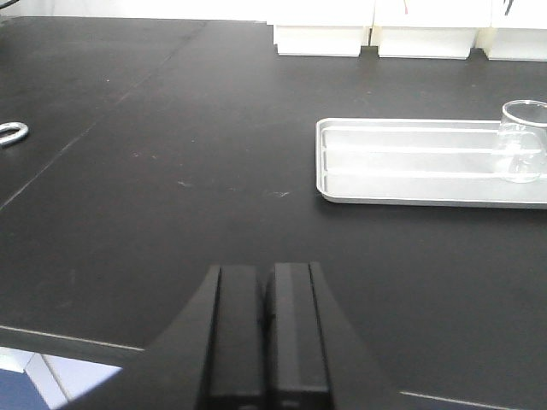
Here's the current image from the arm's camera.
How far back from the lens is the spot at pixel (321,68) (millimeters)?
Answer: ~680mm
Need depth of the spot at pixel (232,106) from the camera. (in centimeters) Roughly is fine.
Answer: ~58cm
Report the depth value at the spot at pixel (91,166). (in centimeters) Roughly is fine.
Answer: ~46cm
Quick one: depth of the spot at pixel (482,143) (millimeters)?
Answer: ~464mm
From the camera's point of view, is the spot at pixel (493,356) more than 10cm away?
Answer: yes
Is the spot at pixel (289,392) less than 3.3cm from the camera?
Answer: no
